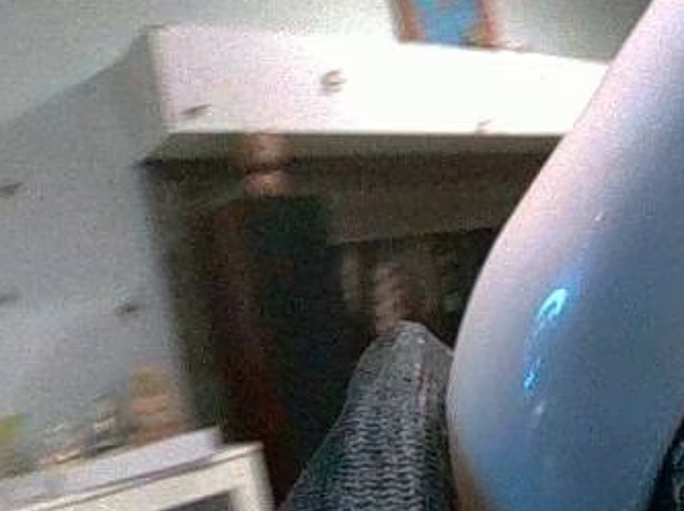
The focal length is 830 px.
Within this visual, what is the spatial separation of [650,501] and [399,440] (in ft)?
0.072

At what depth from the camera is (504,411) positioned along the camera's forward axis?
6.8 centimetres

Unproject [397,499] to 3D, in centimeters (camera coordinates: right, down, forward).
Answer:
(0.4, 1.8, 6.1)

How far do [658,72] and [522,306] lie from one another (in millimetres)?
23

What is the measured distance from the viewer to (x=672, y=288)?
0.213ft

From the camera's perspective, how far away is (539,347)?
67 millimetres

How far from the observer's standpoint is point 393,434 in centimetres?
6.8

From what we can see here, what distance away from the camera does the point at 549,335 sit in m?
0.067

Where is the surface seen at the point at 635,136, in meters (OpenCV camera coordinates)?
(0.025, -0.010, 0.068)

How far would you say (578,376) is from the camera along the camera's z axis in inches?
2.58

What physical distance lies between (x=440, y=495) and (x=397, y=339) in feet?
0.080

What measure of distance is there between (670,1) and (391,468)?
47 millimetres

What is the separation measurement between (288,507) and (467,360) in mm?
20

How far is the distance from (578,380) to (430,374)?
0.056 feet

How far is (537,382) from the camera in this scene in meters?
0.067

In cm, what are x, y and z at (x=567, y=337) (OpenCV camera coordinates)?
(1.8, 0.7, 6.6)

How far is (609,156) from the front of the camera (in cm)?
6.9

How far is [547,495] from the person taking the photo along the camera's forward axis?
0.218ft
